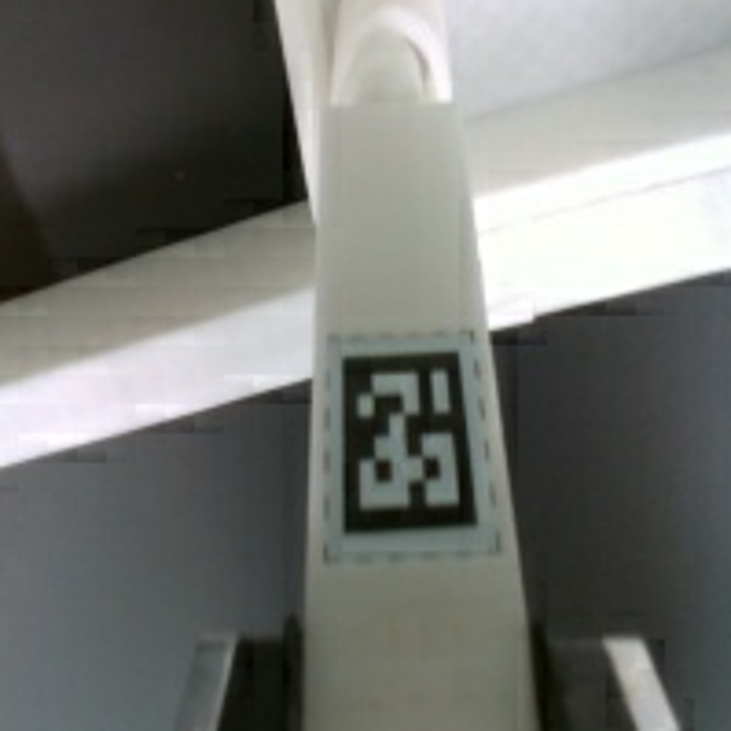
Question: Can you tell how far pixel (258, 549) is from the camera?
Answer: 27.8 cm

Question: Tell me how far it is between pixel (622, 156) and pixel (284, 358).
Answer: 10.8 cm

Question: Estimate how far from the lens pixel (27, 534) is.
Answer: 27.7 cm

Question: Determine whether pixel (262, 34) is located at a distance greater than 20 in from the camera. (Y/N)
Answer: N

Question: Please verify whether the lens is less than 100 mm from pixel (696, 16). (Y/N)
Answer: N

